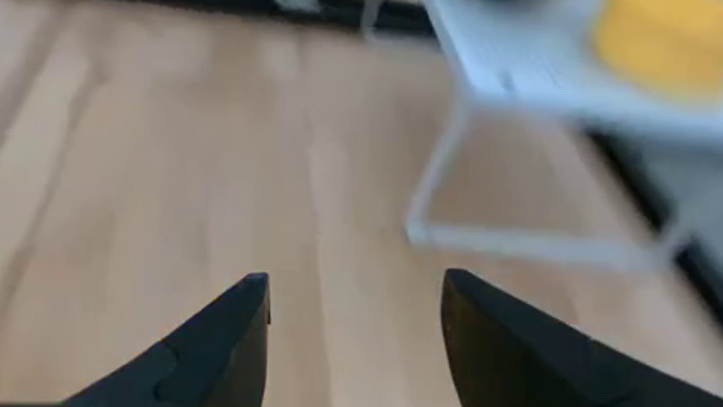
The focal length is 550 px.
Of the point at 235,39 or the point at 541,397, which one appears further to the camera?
the point at 235,39

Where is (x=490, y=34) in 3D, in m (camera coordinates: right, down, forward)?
(0.087, -0.116, 0.388)

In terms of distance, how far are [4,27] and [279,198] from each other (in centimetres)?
32.6

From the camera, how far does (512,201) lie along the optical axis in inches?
19.20

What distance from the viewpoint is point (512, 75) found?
0.352 m

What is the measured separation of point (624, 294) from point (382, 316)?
199 mm

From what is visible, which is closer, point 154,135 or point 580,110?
point 580,110

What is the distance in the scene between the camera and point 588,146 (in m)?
0.583

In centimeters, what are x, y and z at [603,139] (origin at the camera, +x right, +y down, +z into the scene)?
(24.2, -6.5, 58.5)

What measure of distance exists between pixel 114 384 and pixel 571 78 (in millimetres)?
363

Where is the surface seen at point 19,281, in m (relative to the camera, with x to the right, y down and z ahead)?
(-0.206, 0.047, 0.309)

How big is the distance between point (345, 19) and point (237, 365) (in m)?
0.600

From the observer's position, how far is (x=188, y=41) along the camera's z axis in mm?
542

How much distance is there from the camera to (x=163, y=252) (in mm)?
353

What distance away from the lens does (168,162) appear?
413 mm

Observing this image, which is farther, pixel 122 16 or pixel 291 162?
pixel 122 16

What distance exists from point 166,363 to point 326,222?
1.141 ft

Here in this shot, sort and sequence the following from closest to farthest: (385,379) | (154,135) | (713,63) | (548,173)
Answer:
(385,379), (713,63), (154,135), (548,173)

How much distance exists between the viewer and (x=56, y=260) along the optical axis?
32.6 cm

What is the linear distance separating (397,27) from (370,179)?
0.876 feet

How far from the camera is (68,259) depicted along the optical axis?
1.078 feet

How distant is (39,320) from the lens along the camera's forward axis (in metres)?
0.296

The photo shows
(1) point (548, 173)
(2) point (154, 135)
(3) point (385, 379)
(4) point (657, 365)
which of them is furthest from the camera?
(1) point (548, 173)
